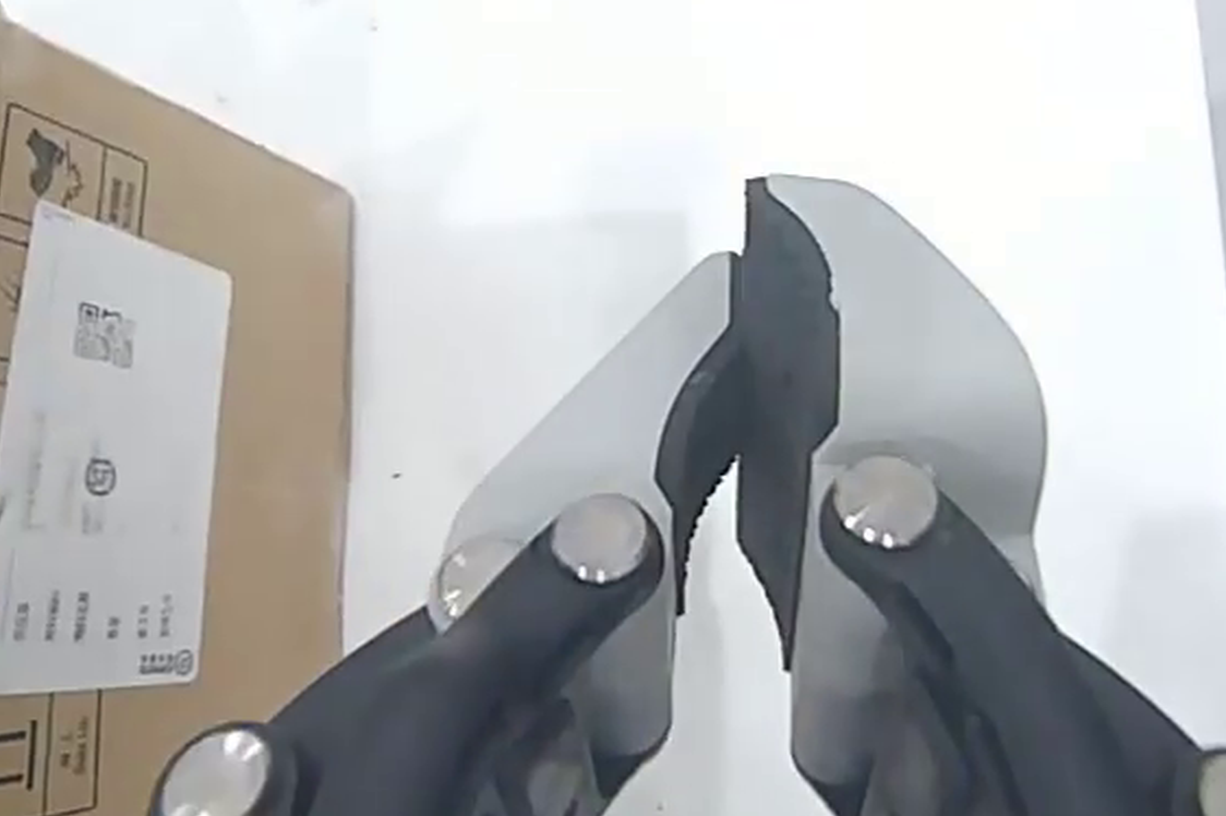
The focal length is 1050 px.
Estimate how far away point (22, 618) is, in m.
0.264
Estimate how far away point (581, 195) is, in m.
0.398
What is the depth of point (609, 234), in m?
0.390
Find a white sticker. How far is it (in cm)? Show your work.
Pixel: (103, 472)
Edges: (79, 689), (134, 237)
Size in the image = √((134 − 79)² + (689 − 237)²) = 455 px
Real size ≈ 12.7 cm
Depth = focal length × real size ÷ size in the image = 1050 × 12.7 ÷ 455 = 29.3 cm
